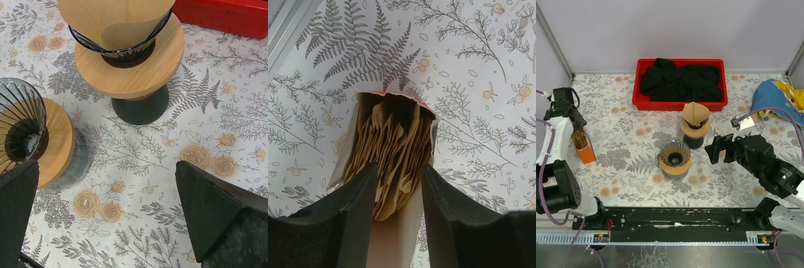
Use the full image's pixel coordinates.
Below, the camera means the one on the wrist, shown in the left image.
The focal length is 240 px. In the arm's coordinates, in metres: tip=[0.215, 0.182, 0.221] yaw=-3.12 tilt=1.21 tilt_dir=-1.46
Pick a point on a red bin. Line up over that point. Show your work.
Red bin: at (237, 17)
Going straight down, the gripper lands at: (143, 195)
Error right in the image ≈ 0.153 m
Error up in the image ≈ 0.244 m
Image right, in the arm's axes = (cos(yaw), sin(yaw)) = (cos(-3.12), sin(-3.12)) = (-1.000, -0.022)
Image up, in the arm's axes = (-sin(yaw), cos(yaw)) = (0.022, -1.000)
Move = error right × image right + error up × image up = 0.153 × (-1.000, -0.022) + 0.244 × (0.022, -1.000) = (-0.148, -0.247) m
Target = tip + move = (0.215, 0.182) + (-0.148, -0.247) = (0.067, -0.065) m
Length of the move = √((-0.148)² + (-0.247)²) = 0.288 m
Lined up already (within 0.02 m)? 0.288 ≥ 0.02, so no
